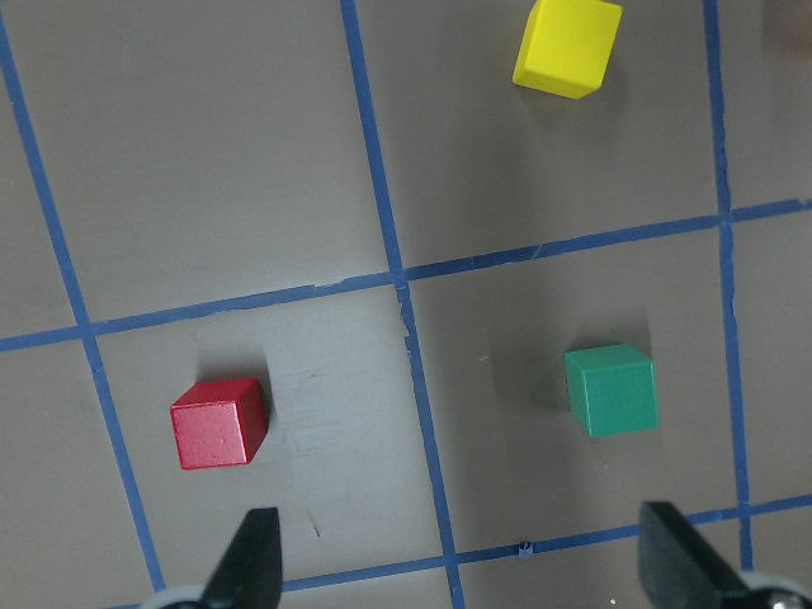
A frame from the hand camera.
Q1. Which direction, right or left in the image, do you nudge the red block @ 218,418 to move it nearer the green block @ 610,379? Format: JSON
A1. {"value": "right"}

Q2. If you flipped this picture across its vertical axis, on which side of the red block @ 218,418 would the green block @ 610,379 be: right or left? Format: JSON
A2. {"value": "left"}

